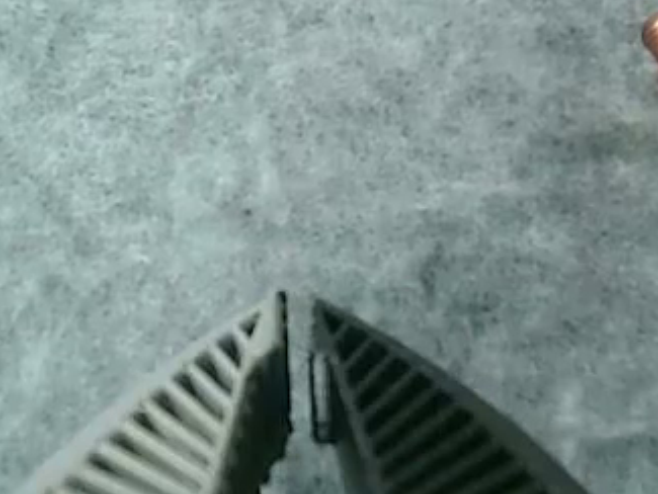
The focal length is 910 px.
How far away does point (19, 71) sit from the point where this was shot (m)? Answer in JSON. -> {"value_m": 0.181}
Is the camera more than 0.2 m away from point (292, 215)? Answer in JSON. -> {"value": false}
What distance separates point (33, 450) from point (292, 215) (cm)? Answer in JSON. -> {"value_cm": 6.0}
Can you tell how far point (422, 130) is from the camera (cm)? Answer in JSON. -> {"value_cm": 17.7}
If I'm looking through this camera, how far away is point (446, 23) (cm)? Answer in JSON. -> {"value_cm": 18.6}
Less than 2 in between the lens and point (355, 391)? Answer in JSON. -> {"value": false}
